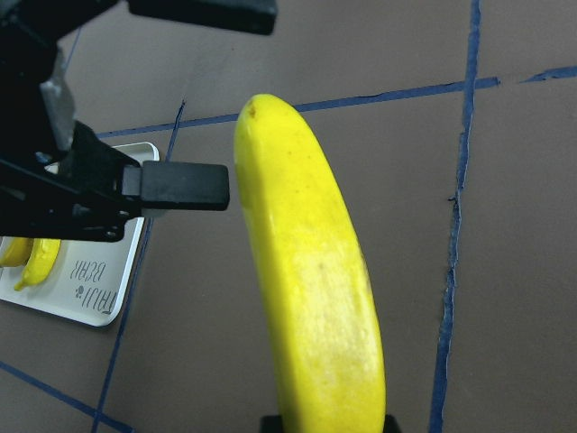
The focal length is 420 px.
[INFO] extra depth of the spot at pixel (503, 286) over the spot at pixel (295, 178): 18 cm
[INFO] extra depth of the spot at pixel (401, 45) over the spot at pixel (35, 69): 29 cm
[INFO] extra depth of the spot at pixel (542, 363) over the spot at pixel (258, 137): 15 cm
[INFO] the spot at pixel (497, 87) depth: 37 cm
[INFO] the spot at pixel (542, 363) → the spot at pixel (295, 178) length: 26 cm
